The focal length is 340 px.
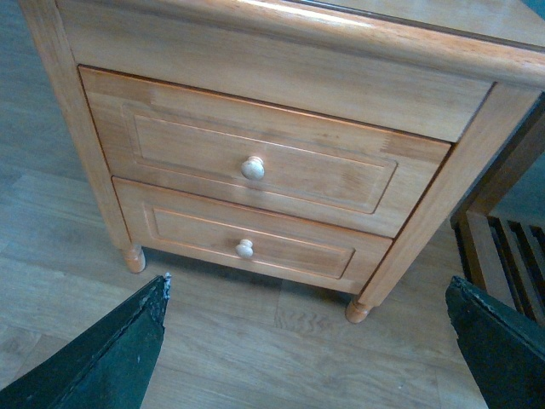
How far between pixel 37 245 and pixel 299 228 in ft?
1.782

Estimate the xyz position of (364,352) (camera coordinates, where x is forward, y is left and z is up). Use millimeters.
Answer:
(583, -157, -248)

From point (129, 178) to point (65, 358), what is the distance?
0.404m

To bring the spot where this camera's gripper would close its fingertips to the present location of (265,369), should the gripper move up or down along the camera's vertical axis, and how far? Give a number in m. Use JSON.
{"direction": "down", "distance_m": 0.239}

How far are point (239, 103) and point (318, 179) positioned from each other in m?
0.117

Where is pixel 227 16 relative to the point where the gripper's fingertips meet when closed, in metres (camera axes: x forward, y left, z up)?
(0.161, 0.043, 0.172)

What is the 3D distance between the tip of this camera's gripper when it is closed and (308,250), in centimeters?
37.8

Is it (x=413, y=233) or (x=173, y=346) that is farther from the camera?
(x=173, y=346)

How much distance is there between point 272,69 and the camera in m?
0.295

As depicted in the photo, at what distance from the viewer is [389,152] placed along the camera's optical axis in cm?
33.3

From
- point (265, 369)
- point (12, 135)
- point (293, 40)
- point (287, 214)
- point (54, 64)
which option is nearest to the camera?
point (293, 40)

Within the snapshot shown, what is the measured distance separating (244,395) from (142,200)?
13.13 inches

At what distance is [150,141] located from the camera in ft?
1.257

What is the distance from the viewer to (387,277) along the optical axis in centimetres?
48.4

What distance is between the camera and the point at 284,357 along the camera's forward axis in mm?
564

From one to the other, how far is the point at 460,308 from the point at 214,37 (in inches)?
10.91

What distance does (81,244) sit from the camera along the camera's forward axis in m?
0.669

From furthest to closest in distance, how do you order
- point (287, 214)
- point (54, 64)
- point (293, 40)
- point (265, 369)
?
1. point (265, 369)
2. point (287, 214)
3. point (54, 64)
4. point (293, 40)

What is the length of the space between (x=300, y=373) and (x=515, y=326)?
20.97 inches

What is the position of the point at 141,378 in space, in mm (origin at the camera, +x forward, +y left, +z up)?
(84, 33, -42)

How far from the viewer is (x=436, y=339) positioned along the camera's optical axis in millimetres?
612

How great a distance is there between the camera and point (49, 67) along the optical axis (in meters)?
0.338

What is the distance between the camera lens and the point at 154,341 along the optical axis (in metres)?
0.089

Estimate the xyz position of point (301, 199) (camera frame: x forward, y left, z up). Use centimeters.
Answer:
(40.3, -3.3, 1.0)

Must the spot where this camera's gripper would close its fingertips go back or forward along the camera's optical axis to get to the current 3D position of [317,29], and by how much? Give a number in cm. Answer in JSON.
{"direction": "forward", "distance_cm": 15.6}

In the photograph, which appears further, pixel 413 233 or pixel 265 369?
pixel 265 369
